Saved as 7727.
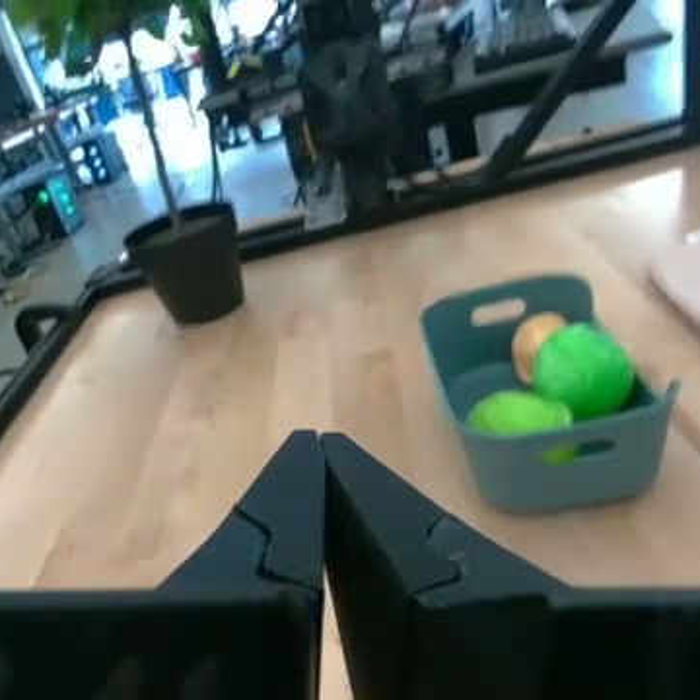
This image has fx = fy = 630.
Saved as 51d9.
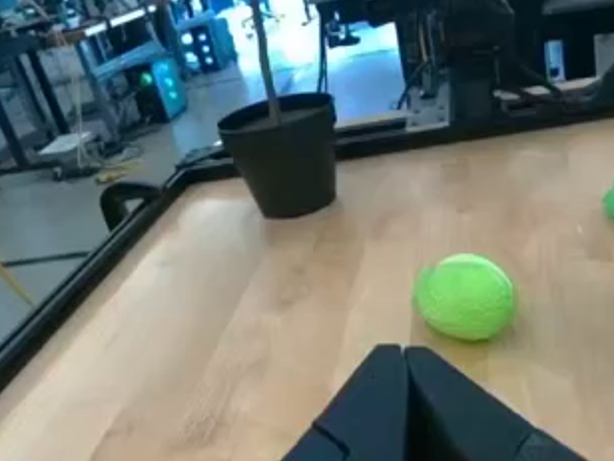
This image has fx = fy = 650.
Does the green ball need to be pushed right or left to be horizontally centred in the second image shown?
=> left
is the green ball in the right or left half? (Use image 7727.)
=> right
